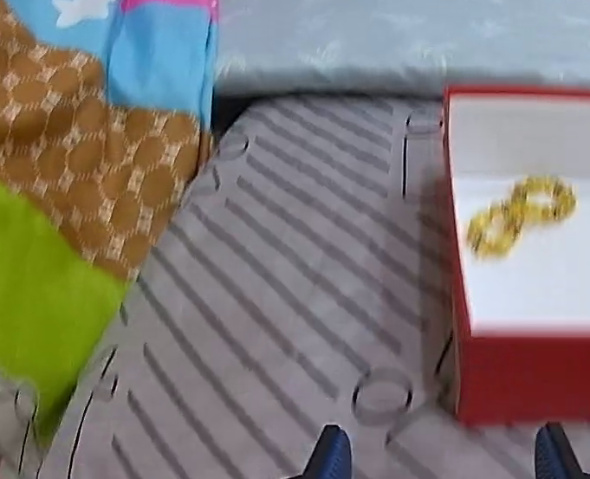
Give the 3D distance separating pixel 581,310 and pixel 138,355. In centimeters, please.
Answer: ~22.4 cm
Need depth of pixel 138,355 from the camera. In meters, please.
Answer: ~0.261 m
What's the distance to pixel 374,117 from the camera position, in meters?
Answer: ~0.396 m
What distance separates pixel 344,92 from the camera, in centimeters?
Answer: ~41.9 cm
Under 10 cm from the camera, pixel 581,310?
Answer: No
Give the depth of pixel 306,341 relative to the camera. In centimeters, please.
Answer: ~25.0 cm
